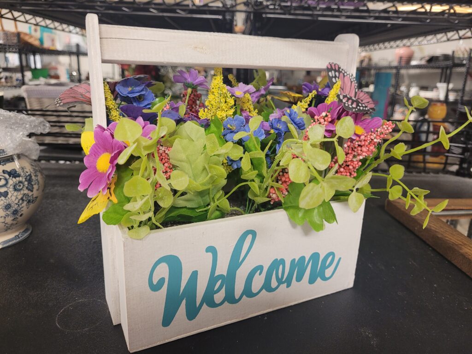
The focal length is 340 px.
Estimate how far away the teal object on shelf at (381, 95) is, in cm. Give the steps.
Opposite edges: (384, 71), (378, 116)
Actual size: about 23.1 cm
Size in the image = sqrt((384 - 378)^2 + (116 - 71)^2) = 45 px
Distance = focal length * actual size / size in the image = 340 * 23.1 / 45 = 174.5 cm
